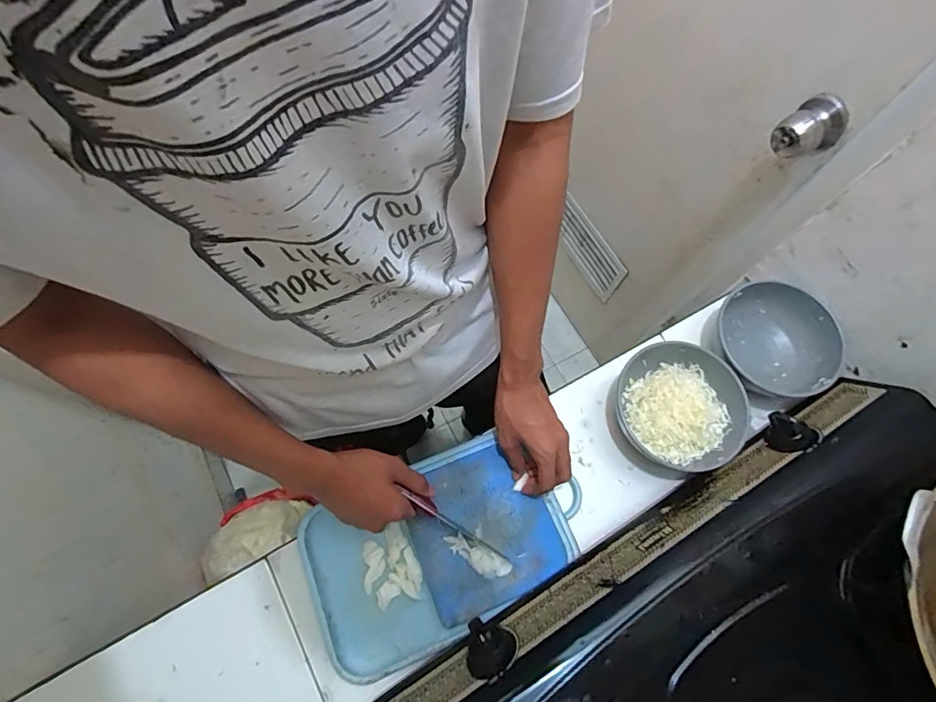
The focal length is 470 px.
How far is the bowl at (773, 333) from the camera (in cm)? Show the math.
Endpoints: (702, 339), (842, 339)
True size ≈ 19.1 cm
Size in pixels = 842 - 702 = 140 px
Depth = focal length × true size / size in pixels = 470 × 19.1 / 140 = 64.1 cm
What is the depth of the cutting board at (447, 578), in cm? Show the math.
Endpoints: (314, 606), (580, 490)
True size ≈ 35.0 cm
Size in pixels = √((580 - 314)² + (606 - 490)²) = 290 px
Depth = focal length × true size / size in pixels = 470 × 35.0 / 290 = 56.7 cm
